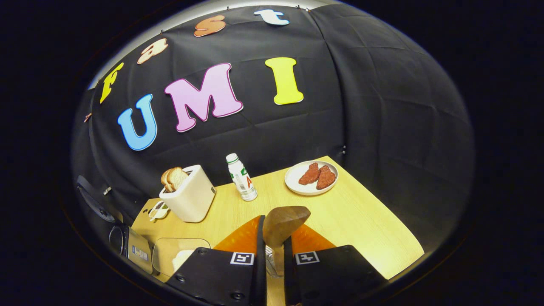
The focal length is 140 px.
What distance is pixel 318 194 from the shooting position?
0.425 m

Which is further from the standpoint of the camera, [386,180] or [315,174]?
[386,180]

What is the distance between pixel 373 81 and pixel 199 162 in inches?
42.56

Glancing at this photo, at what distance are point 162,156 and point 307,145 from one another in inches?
33.24

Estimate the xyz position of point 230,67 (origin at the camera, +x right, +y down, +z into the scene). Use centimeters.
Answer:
(-21.8, -50.3, 52.4)

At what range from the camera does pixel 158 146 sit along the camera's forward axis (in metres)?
0.537

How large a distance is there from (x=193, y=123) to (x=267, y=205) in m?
0.542

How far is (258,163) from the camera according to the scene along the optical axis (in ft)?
2.459

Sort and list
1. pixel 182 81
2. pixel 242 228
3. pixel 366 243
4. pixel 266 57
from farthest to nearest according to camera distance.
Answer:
pixel 266 57 > pixel 182 81 > pixel 366 243 > pixel 242 228

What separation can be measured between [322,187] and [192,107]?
0.692 m

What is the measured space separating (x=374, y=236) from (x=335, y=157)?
75.4 cm

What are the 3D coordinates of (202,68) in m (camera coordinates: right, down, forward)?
(-0.362, -0.500, 0.478)

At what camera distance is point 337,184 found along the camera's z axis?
438mm

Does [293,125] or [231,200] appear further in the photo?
[293,125]

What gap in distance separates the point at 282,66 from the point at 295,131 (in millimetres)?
426

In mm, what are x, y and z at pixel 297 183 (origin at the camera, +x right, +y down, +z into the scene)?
(89, 119, 510)

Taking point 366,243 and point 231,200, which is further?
point 231,200

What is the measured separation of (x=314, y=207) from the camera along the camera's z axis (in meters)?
0.377

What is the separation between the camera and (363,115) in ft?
2.164

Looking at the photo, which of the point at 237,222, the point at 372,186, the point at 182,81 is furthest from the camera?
the point at 372,186

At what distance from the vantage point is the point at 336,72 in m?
0.676

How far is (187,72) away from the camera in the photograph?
1.501 feet

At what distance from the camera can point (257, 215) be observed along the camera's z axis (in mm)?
404
